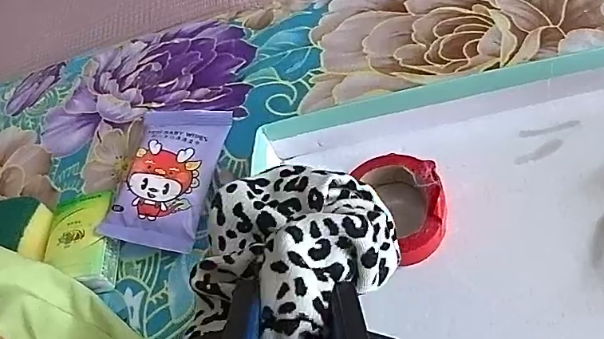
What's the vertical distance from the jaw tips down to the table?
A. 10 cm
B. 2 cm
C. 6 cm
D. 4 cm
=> A
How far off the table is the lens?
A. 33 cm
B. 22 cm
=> B
